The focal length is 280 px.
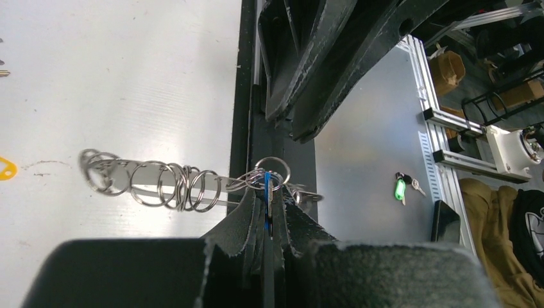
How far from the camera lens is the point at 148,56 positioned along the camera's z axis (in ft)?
1.460

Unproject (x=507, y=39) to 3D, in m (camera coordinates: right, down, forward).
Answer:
(2.487, -1.259, 2.950)

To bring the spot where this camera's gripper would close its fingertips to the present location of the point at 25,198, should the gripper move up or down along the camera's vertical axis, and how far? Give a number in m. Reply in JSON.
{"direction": "down", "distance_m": 0.030}

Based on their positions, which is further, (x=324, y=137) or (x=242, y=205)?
(x=324, y=137)

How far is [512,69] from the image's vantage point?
3.194m

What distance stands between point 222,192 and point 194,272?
0.405 m

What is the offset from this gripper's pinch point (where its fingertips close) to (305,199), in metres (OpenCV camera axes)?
(0.054, 0.057, 0.340)

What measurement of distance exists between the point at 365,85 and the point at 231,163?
0.428 meters

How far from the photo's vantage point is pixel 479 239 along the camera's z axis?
0.799 metres

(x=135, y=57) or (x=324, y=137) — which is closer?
(x=135, y=57)

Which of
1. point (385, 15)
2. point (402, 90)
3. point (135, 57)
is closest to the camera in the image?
point (385, 15)

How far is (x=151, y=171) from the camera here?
0.388m

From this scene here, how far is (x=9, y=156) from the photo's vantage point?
32.1 centimetres

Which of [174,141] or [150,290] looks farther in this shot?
[174,141]

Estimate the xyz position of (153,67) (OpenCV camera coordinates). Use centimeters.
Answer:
(-19.6, -14.2, 44.3)

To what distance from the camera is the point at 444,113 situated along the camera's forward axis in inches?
31.29

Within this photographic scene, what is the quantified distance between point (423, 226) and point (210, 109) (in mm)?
520

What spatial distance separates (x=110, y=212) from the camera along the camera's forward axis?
0.349 meters

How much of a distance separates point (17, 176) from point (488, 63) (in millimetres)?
4678

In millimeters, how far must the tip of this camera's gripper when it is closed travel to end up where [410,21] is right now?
118

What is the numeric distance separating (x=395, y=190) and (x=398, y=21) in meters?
0.527

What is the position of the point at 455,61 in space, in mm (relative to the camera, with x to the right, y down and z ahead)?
(1735, -912, 2649)

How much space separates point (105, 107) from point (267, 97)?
340mm

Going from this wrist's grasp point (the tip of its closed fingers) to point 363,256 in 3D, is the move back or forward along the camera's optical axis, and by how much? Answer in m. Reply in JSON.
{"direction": "back", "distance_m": 0.118}

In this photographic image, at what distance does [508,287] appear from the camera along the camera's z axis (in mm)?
737

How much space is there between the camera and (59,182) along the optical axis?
0.334 metres

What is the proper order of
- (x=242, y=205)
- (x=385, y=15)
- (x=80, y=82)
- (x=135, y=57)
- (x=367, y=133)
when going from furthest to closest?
(x=367, y=133), (x=135, y=57), (x=80, y=82), (x=385, y=15), (x=242, y=205)
